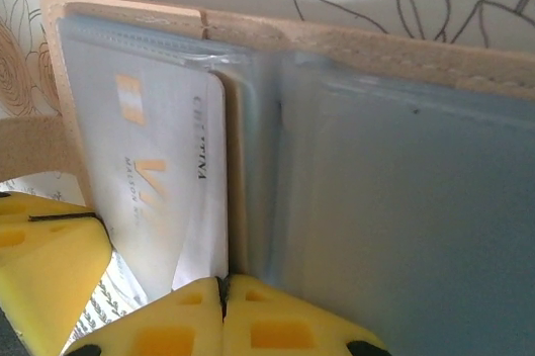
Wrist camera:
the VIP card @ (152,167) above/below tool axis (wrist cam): up 2.6 cm
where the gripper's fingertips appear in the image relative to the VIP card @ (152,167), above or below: below
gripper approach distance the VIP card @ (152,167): 1.6 cm
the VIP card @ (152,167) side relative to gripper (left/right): left
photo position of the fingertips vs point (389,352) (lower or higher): higher
